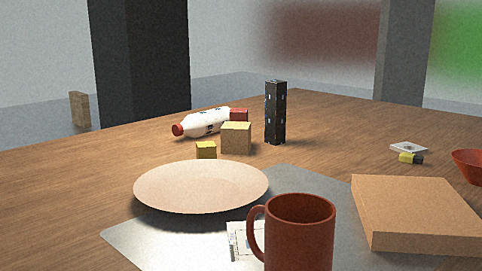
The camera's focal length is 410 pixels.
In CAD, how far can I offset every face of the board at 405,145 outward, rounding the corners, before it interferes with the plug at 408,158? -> 2.8 cm
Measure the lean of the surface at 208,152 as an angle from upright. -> 0 degrees
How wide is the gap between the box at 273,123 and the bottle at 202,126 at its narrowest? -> 12.5 cm
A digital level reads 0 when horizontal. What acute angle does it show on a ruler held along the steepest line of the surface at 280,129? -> 90 degrees
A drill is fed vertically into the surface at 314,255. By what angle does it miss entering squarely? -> 90 degrees
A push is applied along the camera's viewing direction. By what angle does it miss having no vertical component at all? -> 17 degrees
